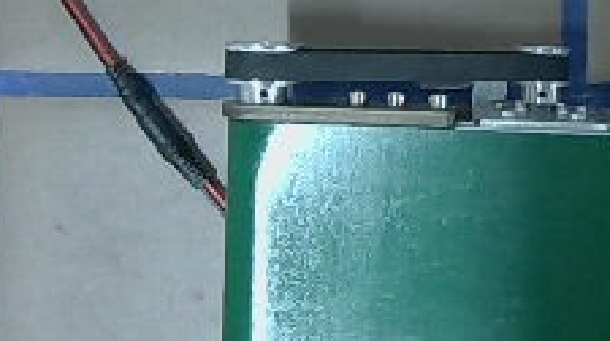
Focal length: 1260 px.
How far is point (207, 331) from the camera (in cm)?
51.2
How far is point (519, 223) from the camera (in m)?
0.43
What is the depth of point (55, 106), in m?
0.51
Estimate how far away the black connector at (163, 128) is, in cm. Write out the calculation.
Physical size ~ 6.2 cm
Opposite edges: (113, 65), (209, 186)
Apparent size = sqrt((209 - 113)**2 + (186 - 65)**2) = 154 px
Depth = focal length * physical size / apparent size = 1260 * 6.2 / 154 = 50.7 cm
